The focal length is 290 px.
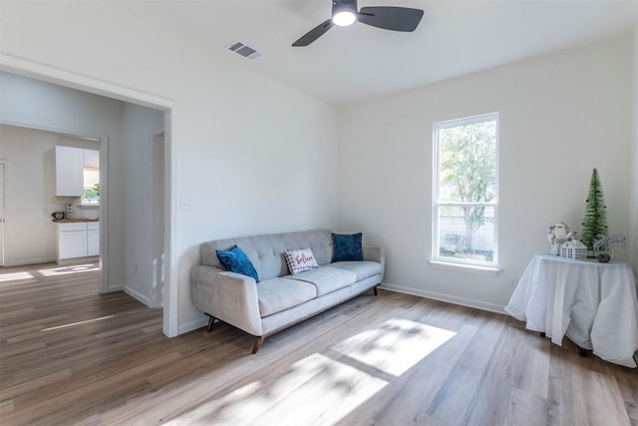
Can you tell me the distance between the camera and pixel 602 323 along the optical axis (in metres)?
2.35

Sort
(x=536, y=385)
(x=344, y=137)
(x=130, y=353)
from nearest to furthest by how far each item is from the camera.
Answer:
1. (x=536, y=385)
2. (x=130, y=353)
3. (x=344, y=137)

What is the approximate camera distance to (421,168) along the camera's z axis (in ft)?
13.1

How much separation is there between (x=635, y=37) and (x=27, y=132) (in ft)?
30.2

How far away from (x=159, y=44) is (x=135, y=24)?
0.22m

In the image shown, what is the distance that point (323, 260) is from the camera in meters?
3.99

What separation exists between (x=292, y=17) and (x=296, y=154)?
74.5 inches

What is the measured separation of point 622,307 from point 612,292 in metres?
0.12

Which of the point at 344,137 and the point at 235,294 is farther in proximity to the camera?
the point at 344,137

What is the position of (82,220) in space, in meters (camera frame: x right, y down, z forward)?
(-5.14, 0.17, 6.26)

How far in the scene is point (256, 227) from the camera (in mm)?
3617

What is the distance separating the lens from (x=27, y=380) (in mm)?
2047

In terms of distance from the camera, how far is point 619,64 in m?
2.78

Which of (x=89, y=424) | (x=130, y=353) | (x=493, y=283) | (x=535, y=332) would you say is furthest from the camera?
(x=493, y=283)

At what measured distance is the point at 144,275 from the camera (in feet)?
12.3

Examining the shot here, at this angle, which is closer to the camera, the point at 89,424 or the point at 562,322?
the point at 89,424

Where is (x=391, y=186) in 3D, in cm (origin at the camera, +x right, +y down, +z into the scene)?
(107, -40, 429)

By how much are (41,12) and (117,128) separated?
2.41 metres

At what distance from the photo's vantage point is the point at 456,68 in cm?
340

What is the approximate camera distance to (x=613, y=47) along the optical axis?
2.80 metres

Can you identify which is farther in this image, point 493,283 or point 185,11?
point 493,283

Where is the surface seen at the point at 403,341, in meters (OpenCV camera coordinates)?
(0.78, 1.19, 2.67)

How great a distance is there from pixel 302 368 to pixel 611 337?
8.13 feet
